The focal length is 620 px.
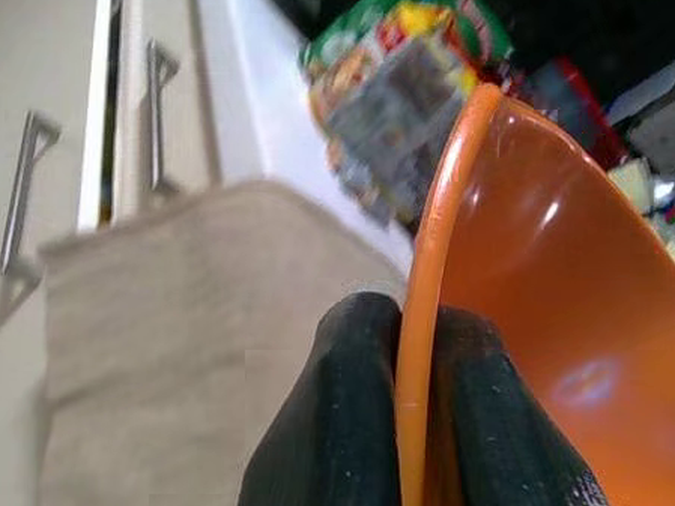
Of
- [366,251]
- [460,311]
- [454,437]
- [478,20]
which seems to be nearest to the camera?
[454,437]

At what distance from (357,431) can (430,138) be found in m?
0.50

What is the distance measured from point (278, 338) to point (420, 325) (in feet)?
0.74

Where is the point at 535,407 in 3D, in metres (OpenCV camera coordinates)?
(0.022, 0.017, 0.067)

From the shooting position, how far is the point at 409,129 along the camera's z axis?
0.53 m

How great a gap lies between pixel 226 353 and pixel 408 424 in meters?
0.23

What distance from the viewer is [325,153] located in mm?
509

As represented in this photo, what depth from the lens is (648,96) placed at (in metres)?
0.81

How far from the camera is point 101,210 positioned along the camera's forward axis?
50.2 centimetres

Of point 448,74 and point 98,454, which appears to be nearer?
point 98,454

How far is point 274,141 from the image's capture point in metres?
0.43

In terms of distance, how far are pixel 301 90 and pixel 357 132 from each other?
0.224ft

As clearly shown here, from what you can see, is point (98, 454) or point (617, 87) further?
point (617, 87)

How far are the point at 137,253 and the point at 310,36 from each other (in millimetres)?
419

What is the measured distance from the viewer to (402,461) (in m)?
0.07

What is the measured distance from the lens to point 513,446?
0.198 ft

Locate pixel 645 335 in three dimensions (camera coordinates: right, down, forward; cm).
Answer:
(10.7, 2.9, 21.1)

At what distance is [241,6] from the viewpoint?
1.776ft

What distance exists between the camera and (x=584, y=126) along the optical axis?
2.276ft

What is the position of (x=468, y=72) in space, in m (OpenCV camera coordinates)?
(0.114, -0.157, 0.540)

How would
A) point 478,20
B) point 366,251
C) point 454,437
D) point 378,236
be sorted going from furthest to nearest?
point 478,20, point 378,236, point 366,251, point 454,437
